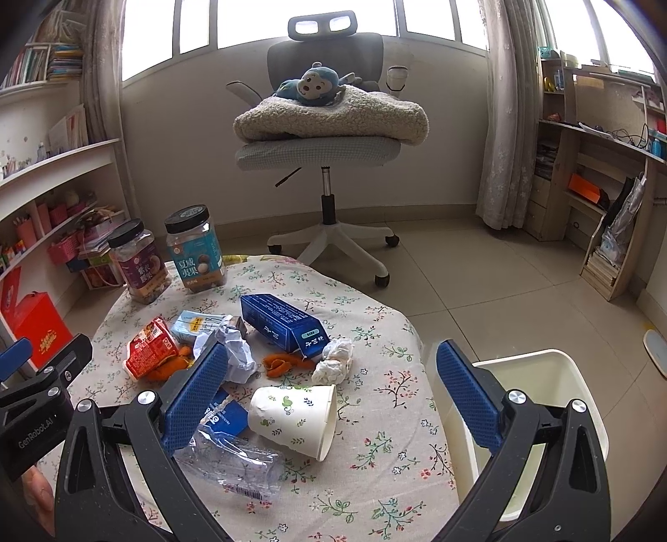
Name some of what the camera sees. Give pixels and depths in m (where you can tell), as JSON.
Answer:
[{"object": "office chair", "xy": [325, 142], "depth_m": 0.612}, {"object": "tipped paper cup", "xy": [296, 417], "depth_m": 0.214}, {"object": "blue box", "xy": [283, 323], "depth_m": 0.317}, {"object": "white bin", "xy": [537, 400]}]

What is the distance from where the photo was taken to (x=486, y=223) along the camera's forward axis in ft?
4.01

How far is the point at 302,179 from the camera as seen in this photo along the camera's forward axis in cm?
126.4

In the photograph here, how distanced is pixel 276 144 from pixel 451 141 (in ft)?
3.50

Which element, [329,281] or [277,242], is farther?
[277,242]

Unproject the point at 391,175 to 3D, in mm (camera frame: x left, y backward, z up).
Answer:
(-312, -1295, 522)

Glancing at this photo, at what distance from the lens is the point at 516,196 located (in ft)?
3.60

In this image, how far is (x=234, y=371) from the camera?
0.939 feet

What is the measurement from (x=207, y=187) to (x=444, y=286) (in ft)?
4.05

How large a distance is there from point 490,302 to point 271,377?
792 mm

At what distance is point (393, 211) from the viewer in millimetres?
1388

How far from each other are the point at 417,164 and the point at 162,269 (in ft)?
4.22

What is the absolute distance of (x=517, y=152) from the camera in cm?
96.2

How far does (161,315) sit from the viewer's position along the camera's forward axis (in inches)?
16.49

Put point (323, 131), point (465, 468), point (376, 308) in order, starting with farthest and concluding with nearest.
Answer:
1. point (323, 131)
2. point (376, 308)
3. point (465, 468)

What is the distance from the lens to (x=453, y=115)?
1118mm

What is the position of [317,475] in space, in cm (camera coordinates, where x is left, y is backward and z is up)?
(1.6, -20.0, -20.5)

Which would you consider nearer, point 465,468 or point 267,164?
point 465,468
